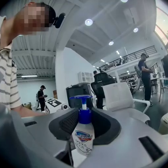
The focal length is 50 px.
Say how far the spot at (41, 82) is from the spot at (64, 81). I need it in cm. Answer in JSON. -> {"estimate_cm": 364}
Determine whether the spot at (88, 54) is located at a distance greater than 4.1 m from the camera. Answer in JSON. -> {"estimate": true}
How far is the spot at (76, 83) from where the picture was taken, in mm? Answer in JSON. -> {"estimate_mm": 2702}
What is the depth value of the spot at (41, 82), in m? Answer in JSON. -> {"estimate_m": 3.49}
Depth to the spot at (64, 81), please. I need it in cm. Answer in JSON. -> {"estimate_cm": 141}
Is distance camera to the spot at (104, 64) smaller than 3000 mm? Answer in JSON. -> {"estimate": false}
